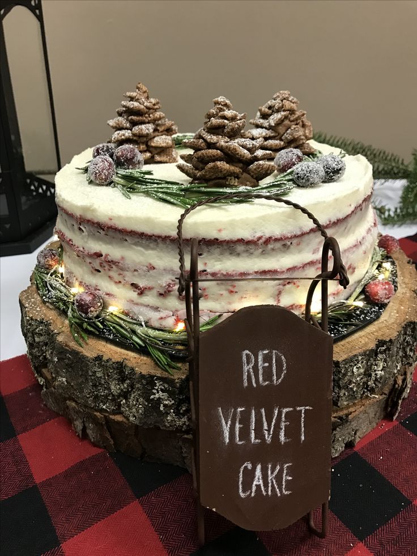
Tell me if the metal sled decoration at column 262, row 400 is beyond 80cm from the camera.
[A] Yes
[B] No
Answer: [B]
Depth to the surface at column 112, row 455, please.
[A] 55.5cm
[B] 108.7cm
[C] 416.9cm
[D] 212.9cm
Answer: [A]
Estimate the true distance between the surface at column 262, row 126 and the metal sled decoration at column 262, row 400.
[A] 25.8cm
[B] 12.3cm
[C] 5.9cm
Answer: [A]
